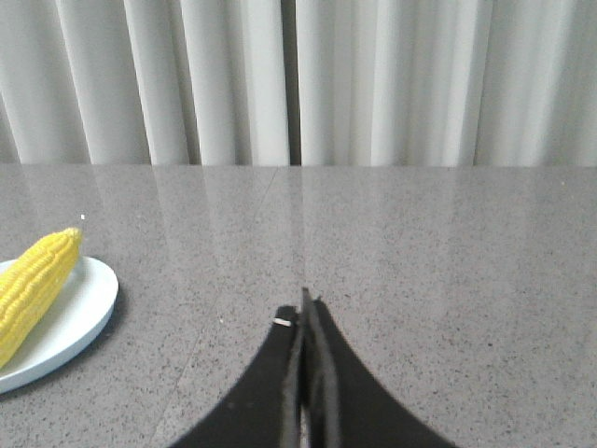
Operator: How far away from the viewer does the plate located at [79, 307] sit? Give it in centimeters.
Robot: 42.7
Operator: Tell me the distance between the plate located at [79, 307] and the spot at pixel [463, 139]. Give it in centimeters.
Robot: 57.8
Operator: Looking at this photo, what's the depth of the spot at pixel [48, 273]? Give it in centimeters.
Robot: 41.0
